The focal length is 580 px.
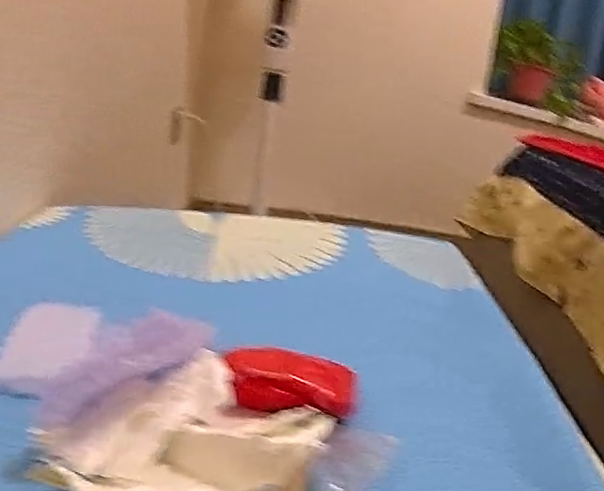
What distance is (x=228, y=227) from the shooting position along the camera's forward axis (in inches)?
23.29

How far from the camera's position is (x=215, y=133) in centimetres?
158.5

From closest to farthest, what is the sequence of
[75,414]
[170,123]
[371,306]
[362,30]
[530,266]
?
[75,414]
[371,306]
[530,266]
[170,123]
[362,30]

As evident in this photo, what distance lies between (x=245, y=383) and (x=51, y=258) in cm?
28.1

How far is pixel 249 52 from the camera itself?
1520mm

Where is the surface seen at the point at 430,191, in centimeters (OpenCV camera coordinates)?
(37.0, -16.5, 166.2)

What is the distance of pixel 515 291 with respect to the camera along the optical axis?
104.3cm

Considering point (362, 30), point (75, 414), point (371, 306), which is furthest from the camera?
point (362, 30)

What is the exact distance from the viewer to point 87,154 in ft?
2.454

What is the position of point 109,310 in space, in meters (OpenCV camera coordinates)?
(-0.140, 0.043, 0.405)

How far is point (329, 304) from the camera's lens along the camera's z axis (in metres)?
0.459

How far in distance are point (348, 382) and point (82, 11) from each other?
1.858ft

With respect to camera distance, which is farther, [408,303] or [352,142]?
[352,142]

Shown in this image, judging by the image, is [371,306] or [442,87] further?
[442,87]

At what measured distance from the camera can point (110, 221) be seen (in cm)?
58.5

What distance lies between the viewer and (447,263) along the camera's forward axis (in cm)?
56.8

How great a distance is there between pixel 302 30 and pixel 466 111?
0.504 meters

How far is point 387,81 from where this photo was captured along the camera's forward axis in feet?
5.101

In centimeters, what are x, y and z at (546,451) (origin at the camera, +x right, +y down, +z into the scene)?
(13.8, 11.0, 28.9)

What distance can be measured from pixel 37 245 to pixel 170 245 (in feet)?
0.418

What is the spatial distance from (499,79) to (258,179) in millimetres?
932

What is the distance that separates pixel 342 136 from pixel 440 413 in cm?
133.8
